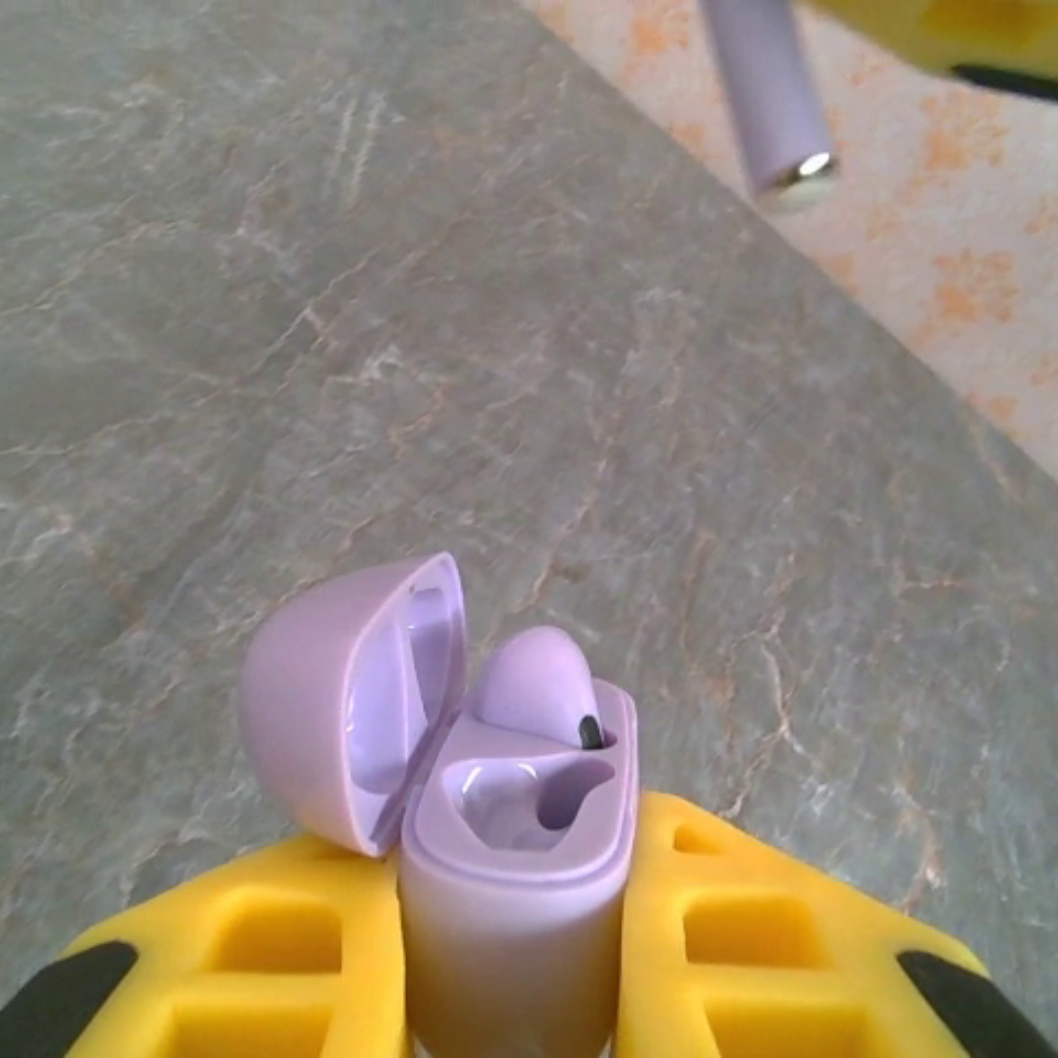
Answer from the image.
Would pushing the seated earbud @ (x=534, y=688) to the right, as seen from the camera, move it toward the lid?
No.
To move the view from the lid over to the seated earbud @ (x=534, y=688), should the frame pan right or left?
Right.
